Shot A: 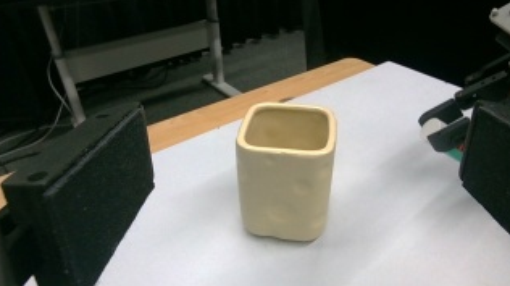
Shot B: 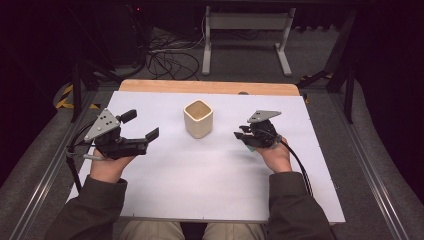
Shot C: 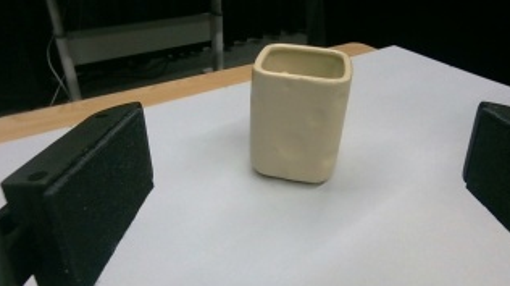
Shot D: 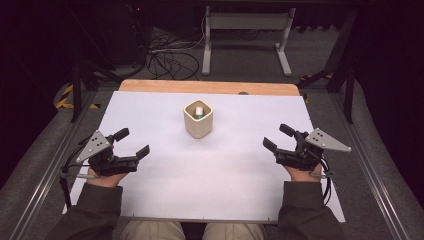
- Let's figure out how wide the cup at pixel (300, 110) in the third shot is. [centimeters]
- 8.0 centimeters
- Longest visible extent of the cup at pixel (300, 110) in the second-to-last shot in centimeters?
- 12.8 centimeters
